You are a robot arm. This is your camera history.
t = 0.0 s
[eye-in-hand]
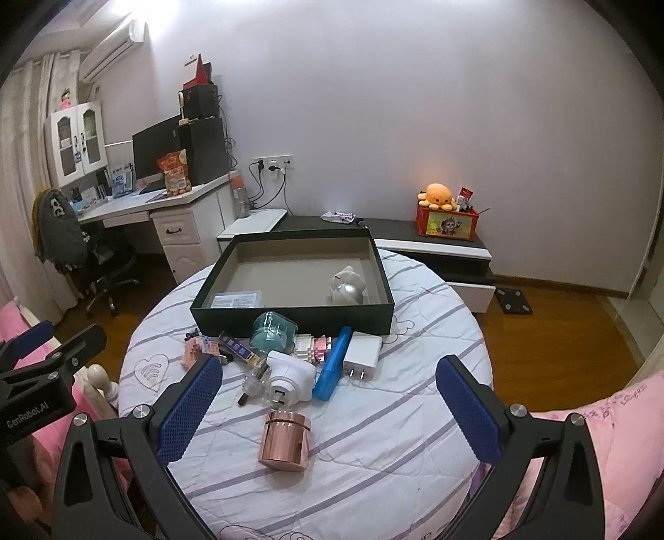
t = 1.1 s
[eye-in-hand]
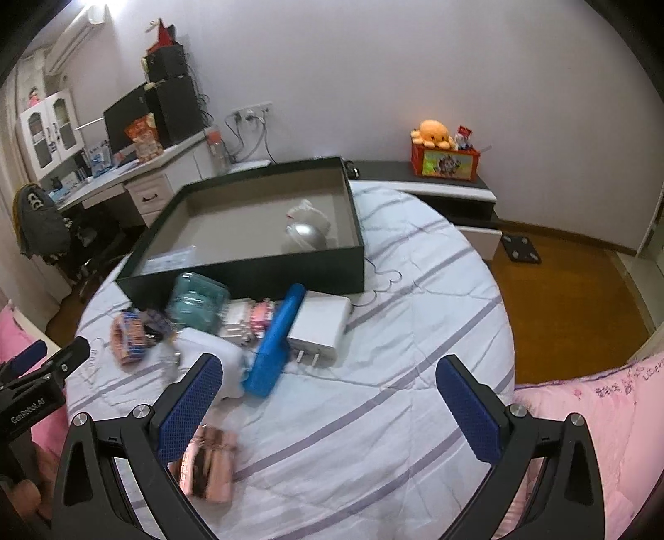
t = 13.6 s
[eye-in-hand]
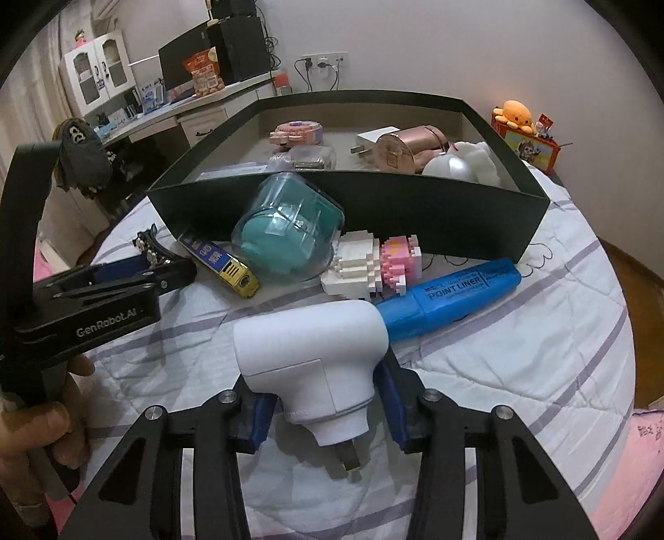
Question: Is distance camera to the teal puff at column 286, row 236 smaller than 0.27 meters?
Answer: yes

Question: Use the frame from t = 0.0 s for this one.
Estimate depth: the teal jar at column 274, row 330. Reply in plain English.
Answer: The camera sees the teal jar at column 274, row 330 at a depth of 0.30 meters.

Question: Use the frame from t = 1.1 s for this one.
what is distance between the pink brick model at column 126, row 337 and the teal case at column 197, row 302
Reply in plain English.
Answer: In the real scene, the pink brick model at column 126, row 337 and the teal case at column 197, row 302 are separated by 0.10 meters, point to point.

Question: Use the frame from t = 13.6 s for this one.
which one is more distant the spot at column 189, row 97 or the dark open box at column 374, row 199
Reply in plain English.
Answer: Seen from the camera, of the spot at column 189, row 97 and the dark open box at column 374, row 199 the further one is the spot at column 189, row 97.

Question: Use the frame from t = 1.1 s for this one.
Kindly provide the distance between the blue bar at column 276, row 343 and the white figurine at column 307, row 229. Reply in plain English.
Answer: The actual distance between the blue bar at column 276, row 343 and the white figurine at column 307, row 229 is close to 0.12 meters.

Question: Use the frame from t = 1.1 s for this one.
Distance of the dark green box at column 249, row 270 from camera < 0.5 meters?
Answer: yes

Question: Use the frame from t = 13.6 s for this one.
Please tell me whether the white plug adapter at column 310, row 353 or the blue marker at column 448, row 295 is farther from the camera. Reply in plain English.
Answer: Between the white plug adapter at column 310, row 353 and the blue marker at column 448, row 295, the object deeper in the scene is the blue marker.

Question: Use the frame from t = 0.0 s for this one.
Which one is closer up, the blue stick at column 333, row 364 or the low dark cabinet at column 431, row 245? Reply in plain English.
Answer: Out of the blue stick at column 333, row 364 and the low dark cabinet at column 431, row 245, closest to the camera is the blue stick.

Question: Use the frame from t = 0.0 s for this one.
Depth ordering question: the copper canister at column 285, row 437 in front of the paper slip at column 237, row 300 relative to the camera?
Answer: yes

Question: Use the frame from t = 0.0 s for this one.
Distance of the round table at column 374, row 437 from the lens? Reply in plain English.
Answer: In camera coordinates, the round table at column 374, row 437 has a depth of 0.23 meters.

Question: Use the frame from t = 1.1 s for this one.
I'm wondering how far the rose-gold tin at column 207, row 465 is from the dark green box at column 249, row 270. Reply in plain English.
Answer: The direct distance between the dark green box at column 249, row 270 and the rose-gold tin at column 207, row 465 works out to 0.16 meters.

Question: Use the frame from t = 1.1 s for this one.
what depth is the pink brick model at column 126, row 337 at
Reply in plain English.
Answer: The image puts the pink brick model at column 126, row 337 at a depth of 0.19 meters.

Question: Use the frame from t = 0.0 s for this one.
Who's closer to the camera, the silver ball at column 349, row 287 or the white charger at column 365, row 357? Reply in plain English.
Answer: Weighing the silver ball at column 349, row 287 against the white charger at column 365, row 357 for camera distance, the nearer is the white charger.

